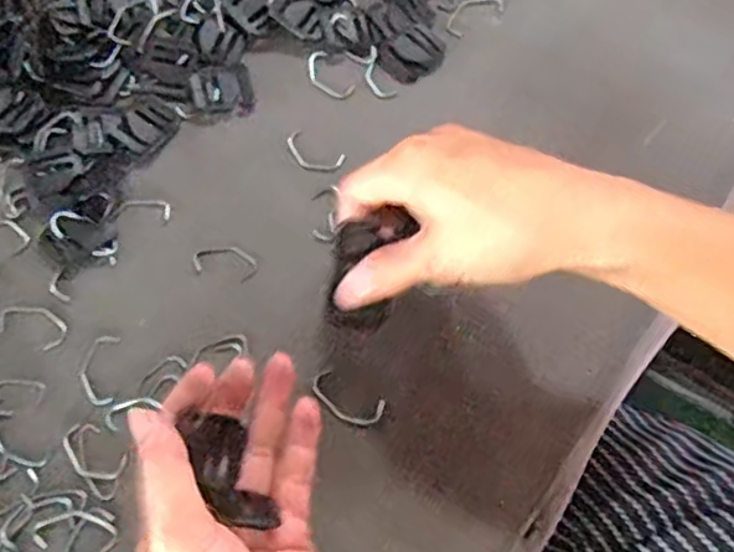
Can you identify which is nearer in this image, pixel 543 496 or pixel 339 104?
pixel 543 496

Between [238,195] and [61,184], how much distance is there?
0.309 ft

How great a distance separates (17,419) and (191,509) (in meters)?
0.139

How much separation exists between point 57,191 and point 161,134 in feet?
0.208

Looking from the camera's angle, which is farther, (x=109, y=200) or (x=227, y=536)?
(x=109, y=200)

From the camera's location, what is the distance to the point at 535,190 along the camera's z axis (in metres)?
0.289

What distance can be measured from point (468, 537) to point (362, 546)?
49 mm

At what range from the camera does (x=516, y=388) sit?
374mm

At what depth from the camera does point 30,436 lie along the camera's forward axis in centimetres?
35.5

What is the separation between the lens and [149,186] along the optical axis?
40.7cm

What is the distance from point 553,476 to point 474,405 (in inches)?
1.96

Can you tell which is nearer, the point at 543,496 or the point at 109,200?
the point at 543,496

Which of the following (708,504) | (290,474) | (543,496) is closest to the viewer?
(290,474)

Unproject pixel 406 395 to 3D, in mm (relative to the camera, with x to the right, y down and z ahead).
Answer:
(19, 58, 372)

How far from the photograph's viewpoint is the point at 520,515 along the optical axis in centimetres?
35.8

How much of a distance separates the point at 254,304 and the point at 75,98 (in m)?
0.160

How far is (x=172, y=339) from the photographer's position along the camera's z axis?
14.75 inches

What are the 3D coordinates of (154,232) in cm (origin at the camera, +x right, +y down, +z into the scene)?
(-11.2, -2.3, 39.7)

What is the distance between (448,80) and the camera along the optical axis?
443mm

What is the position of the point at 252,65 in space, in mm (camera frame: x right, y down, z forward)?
(-67, -123, 439)

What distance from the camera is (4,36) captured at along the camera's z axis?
42.5 cm

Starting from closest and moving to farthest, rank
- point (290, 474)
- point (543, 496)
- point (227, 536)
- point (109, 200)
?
point (227, 536), point (290, 474), point (543, 496), point (109, 200)

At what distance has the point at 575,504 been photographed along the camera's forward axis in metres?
0.464
